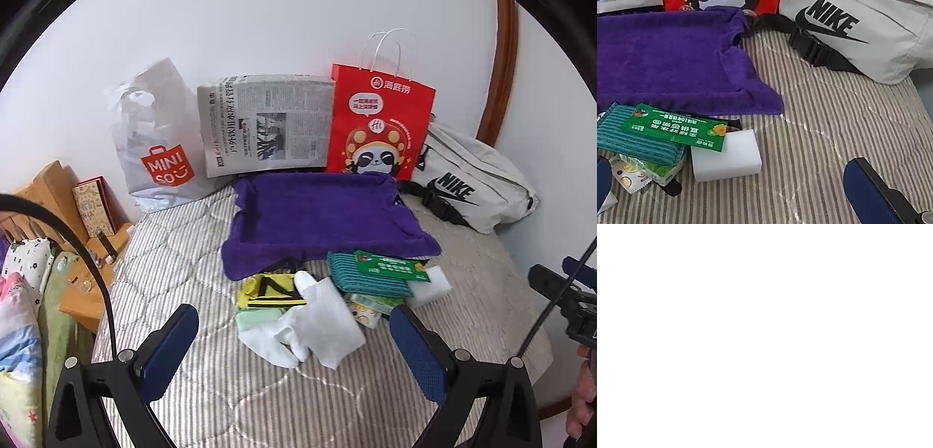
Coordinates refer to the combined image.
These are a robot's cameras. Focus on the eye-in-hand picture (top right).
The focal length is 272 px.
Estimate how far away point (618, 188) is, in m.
0.307
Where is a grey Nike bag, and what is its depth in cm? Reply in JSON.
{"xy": [869, 9], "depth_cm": 37.8}
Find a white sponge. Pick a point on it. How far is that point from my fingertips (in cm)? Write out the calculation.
Where the fingertips would meet: at (730, 154), depth: about 12.9 cm
White sponge: at (727, 161), depth: about 30.5 cm
Ahead = object depth - fingertip depth = 30.5 - 12.9 = 17.6 cm
Right of the fingertips: about -0.1 cm
Down from the fingertips: about 5.9 cm
Total distance = sqrt(ahead^2 + right^2 + down^2) = sqrt(17.6^2 + (-0.1)^2 + 5.9^2) = 18.6 cm
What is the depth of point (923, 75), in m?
0.518
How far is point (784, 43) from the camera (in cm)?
49.7
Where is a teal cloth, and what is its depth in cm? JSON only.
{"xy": [633, 137], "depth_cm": 30.1}
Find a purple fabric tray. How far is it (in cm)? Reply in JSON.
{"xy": [651, 62], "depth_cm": 45.8}
